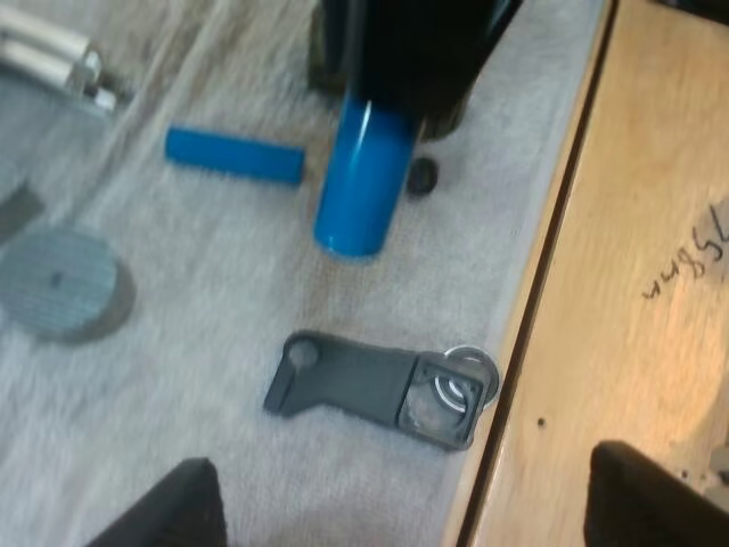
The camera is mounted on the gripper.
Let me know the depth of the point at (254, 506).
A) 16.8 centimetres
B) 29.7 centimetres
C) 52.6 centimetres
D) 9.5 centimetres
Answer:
B)
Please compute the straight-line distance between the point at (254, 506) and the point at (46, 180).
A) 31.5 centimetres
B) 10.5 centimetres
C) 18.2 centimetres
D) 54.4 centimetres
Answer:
C)
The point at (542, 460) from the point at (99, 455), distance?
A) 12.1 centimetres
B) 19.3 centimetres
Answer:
B)
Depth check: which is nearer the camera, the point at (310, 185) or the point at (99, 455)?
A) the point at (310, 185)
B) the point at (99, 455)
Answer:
B)
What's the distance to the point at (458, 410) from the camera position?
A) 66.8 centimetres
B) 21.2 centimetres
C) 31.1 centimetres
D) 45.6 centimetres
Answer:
C)
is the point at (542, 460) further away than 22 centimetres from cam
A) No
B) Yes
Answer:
B)
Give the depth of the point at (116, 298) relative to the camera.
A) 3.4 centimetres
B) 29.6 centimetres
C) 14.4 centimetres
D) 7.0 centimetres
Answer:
B)
